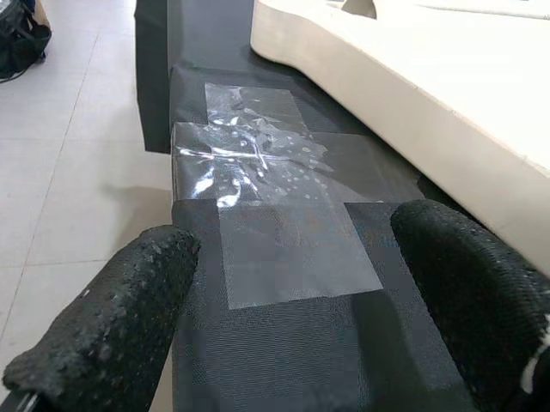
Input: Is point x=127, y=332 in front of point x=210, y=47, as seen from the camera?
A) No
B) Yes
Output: B
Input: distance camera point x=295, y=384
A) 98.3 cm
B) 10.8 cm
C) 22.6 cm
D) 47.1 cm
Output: B
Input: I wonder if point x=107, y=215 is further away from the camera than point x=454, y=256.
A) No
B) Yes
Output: B
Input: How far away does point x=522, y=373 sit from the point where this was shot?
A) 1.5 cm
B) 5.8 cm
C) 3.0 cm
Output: B
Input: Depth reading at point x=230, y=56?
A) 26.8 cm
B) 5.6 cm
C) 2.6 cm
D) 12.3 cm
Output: A
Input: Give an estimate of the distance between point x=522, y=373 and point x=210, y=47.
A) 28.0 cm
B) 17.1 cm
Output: A
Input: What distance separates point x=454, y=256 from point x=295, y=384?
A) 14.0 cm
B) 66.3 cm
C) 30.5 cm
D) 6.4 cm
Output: D
